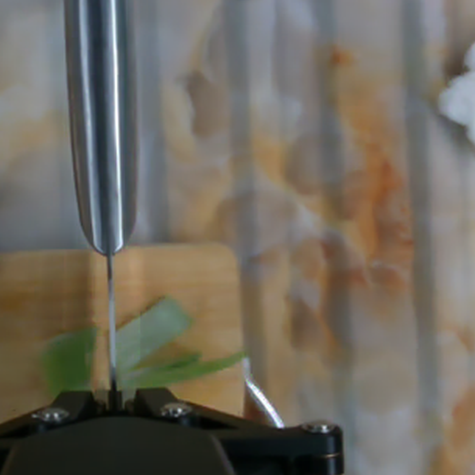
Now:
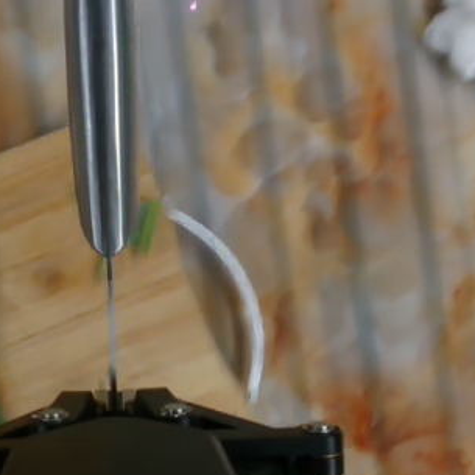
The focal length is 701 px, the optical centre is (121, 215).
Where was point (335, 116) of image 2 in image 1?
[330, 189]
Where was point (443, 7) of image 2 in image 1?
[465, 69]
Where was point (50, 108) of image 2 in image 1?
out of view
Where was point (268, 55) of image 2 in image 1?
[255, 115]
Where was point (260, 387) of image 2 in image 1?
out of view
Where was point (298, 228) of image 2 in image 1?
[280, 319]
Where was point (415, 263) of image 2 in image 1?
[415, 369]
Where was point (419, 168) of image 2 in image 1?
[426, 258]
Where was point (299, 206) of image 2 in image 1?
[283, 294]
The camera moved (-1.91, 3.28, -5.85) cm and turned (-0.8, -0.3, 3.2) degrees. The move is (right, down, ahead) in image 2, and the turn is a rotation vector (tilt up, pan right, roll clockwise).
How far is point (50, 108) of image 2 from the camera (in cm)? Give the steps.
Match in image 1: out of view, so can't triangulate
Estimated depth ≈ 37.8 cm
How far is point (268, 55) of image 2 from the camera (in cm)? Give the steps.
Match in image 1: (255, 115)
Lens distortion: small
Without the rotation = (255, 115) rotated by (0.8, 0.3, -3.2) degrees = (253, 97)
Shift in y = 97 - 55 = 42 px
Pixels from centre = 97 - 215 = -118 px
Depth = (focal length * move down - pixels from centre * move ahead) / shift = (701 * 3.28 - (-118) * (-5.85)) / 42 = (2299.28 - 690.3) / 42 = 1608.98 / 42 = 38.3 cm
